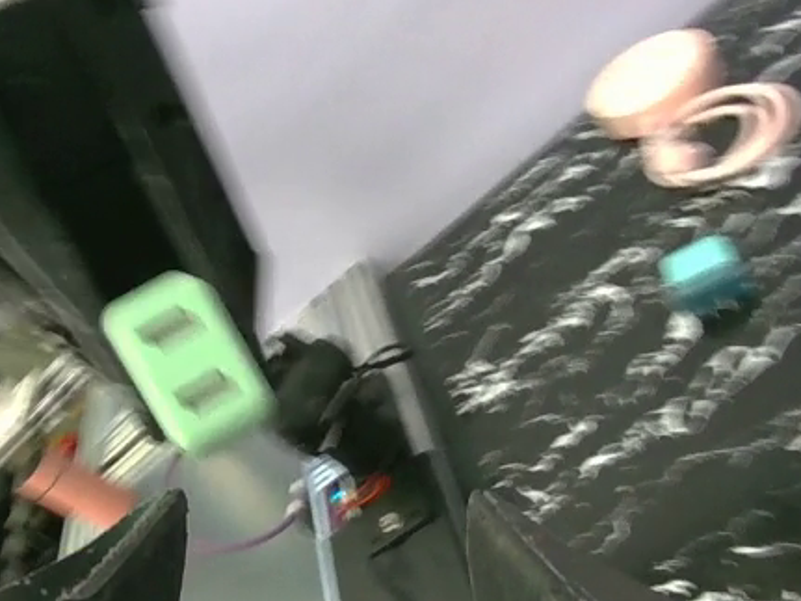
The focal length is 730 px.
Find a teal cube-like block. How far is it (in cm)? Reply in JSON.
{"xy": [705, 276], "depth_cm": 48.7}
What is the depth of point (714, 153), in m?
0.575
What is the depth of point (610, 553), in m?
0.459
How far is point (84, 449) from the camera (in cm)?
119.0
